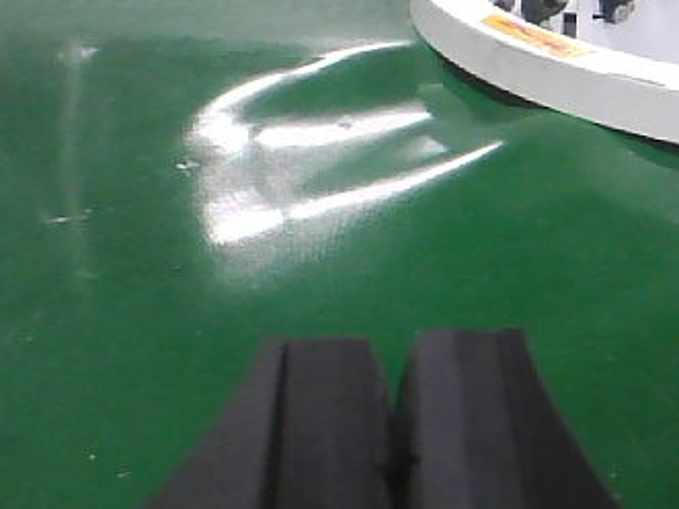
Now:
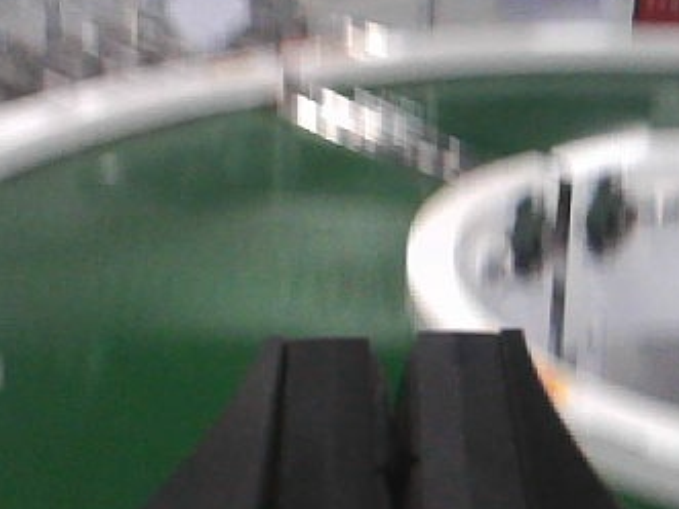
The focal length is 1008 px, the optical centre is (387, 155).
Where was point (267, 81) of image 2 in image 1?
out of view
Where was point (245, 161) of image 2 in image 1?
out of view
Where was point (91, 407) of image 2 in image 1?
[82, 82]
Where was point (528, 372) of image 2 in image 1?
on the gripper
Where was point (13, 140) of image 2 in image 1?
out of view
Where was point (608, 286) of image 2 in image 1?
[620, 45]
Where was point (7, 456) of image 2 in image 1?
out of view
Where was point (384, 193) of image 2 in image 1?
out of view
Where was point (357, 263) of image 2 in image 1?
out of view
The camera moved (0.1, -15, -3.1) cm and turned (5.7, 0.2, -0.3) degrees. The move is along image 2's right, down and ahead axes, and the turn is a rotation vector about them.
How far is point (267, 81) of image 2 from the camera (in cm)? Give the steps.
Match in image 1: out of view, so can't triangulate
Depth by eye ≈ 137.1 cm
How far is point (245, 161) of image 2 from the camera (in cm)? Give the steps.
Match in image 1: out of view, so can't triangulate
Depth by eye ≈ 111.8 cm
